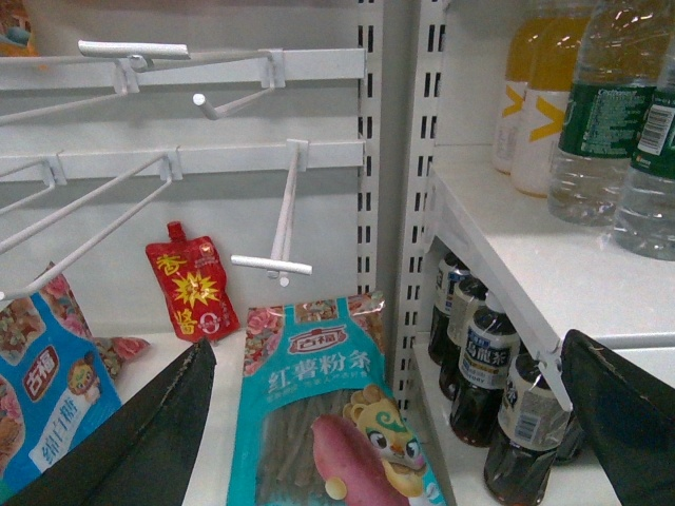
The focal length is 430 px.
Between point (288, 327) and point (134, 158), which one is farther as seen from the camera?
point (288, 327)

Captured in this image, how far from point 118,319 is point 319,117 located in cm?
41.5

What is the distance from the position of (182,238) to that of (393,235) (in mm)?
292

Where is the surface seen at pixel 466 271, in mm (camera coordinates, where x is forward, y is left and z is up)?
(548, -156, -11)

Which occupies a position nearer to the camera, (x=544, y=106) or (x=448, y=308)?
(x=544, y=106)

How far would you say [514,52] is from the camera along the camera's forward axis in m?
0.43

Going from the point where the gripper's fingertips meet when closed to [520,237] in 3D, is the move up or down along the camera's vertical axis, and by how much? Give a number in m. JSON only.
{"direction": "up", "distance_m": 0.044}

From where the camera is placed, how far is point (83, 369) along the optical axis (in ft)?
1.24

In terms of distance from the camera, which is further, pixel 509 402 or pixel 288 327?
pixel 288 327

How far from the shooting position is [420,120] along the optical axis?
0.52 meters

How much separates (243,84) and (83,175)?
20.9cm

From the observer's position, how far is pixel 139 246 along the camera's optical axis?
0.57 m

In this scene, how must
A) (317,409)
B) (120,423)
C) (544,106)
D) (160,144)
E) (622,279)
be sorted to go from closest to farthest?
1. (120,423)
2. (622,279)
3. (544,106)
4. (317,409)
5. (160,144)

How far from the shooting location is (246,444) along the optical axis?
0.44 meters

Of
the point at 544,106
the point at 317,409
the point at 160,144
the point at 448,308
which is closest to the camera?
the point at 544,106

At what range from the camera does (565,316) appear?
26.2 centimetres

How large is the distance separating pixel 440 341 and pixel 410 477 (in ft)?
0.84

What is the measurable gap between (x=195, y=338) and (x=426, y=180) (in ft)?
1.28

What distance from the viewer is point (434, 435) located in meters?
0.55

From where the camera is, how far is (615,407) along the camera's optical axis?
83 mm

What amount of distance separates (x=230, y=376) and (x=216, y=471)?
0.452 ft

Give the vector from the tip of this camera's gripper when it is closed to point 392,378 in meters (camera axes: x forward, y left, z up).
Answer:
(0.645, -0.073, -0.182)

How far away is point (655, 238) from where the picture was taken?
0.31 meters

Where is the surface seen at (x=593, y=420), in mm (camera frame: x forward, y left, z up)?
(89, -52, -33)

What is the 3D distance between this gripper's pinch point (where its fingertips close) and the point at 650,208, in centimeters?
30.6

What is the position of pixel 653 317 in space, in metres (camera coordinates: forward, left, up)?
(0.260, -0.190, -0.034)

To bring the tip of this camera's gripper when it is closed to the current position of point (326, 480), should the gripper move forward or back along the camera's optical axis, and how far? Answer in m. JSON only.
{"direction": "forward", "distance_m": 0.275}
